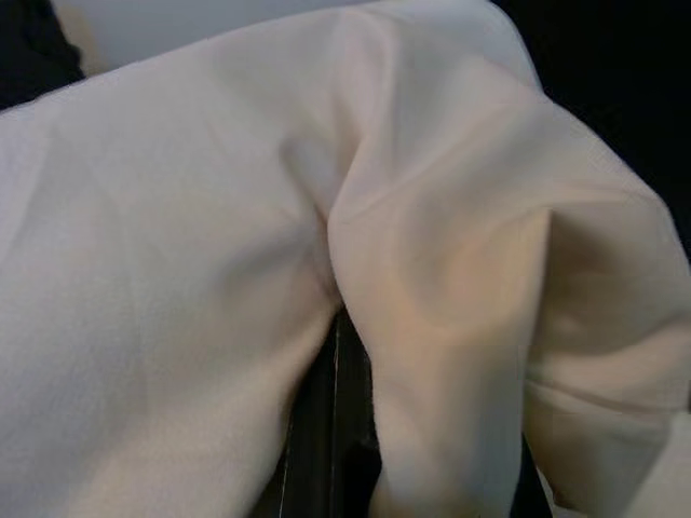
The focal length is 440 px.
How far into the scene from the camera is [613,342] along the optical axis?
84 millimetres

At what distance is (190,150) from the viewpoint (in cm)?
10.1

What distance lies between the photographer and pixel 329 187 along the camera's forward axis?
0.336 feet

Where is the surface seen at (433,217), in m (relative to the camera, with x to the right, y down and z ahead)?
(0.018, -0.007, 0.089)

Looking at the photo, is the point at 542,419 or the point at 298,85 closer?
the point at 542,419

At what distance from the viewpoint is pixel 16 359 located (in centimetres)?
7.1

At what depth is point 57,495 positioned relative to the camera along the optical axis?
0.070 m

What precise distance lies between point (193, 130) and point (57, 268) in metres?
0.043

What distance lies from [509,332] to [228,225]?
58 millimetres

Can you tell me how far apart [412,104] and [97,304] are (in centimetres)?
8.4

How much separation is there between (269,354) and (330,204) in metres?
0.038

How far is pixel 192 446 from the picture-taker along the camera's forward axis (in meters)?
0.070

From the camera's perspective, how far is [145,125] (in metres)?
0.103

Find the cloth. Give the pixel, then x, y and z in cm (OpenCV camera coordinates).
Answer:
[432, 237], at (1.7, -0.3, 8.5)

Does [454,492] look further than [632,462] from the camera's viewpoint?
No

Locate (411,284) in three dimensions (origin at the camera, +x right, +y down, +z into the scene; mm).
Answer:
(11, 5, 74)

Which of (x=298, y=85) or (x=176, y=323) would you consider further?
(x=298, y=85)

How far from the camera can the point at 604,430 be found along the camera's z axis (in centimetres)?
8.5
